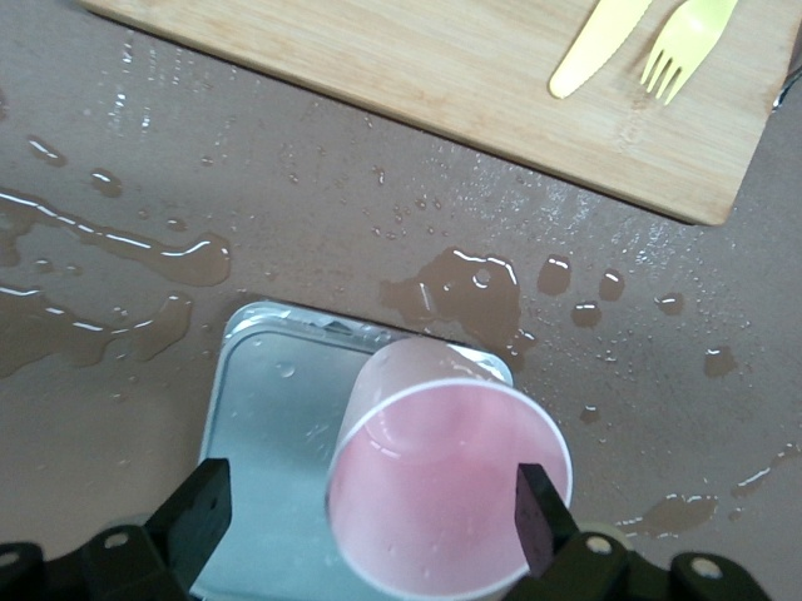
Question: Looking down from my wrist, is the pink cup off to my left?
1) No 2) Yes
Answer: 1

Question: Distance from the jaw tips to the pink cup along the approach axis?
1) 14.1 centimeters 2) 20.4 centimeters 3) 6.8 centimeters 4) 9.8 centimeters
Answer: 3

